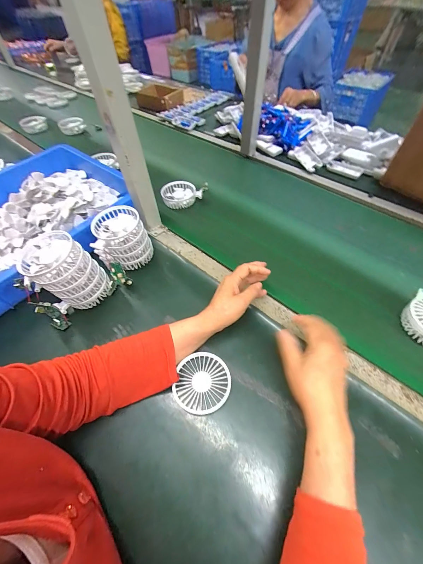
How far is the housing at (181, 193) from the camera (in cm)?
66.7
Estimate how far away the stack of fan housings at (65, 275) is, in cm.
44.1
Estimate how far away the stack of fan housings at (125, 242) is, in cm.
50.7
